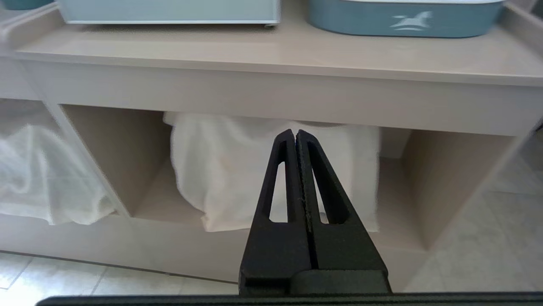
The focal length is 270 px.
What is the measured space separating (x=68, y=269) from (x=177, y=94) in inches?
41.40

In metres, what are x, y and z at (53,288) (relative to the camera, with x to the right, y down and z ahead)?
(-0.835, 0.515, 1.046)

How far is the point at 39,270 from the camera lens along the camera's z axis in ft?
3.576

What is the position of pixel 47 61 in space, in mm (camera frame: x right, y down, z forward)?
(-368, -147, 451)

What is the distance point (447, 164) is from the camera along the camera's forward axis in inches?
25.81

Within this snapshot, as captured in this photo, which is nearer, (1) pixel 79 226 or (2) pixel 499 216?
(1) pixel 79 226

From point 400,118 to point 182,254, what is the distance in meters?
0.790

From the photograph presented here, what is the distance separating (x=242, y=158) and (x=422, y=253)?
1.741 feet

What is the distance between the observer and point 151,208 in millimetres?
815

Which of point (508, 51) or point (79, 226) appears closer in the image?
point (508, 51)

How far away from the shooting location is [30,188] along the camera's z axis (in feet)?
2.676

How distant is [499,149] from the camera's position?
49.3cm

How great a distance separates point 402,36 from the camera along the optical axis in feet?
1.556

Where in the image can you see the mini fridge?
[169, 10]

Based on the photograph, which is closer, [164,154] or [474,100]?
[474,100]

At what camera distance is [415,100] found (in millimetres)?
420

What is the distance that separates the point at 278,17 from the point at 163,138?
625mm

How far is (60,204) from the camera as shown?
31.63 inches
